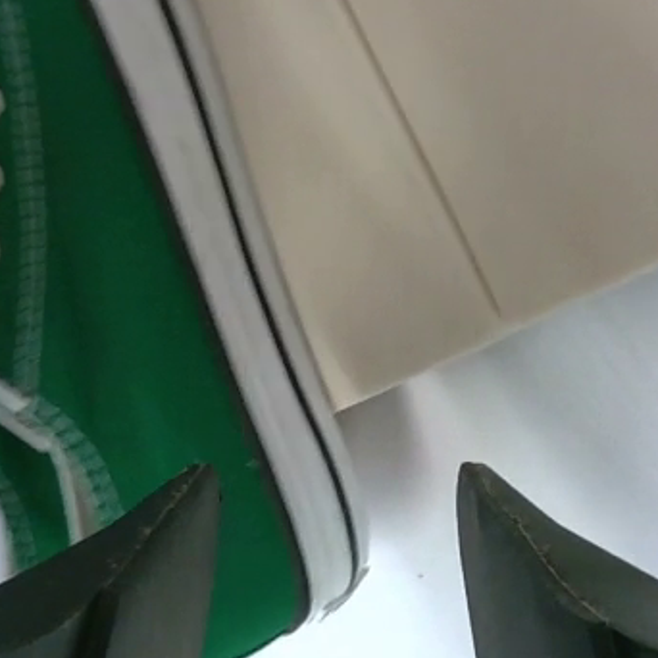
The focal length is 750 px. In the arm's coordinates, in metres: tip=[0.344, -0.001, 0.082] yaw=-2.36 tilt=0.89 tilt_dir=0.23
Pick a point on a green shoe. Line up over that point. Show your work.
Green shoe: at (58, 299)
Going straight down, the gripper lands at: (515, 390)
Gap right in the image ≈ -0.067 m
Gap up in the image ≈ 0.027 m
Image right, in the arm's axes = (cos(yaw), sin(yaw)) = (cos(-2.36), sin(-2.36)) = (-0.710, -0.704)
Image up, in the arm's axes = (-sin(yaw), cos(yaw)) = (0.704, -0.710)
Move = gap right × image right + gap up × image up = -0.067 × (-0.710, -0.704) + 0.027 × (0.704, -0.710) = (0.067, 0.028) m
Goal = tip + move = (0.344, -0.001) + (0.067, 0.028) = (0.411, 0.027) m
Length of the move = √(0.067² + 0.028²) = 0.073 m
Already lined up (within 0.02 m)? 0.073 ≥ 0.02, so no
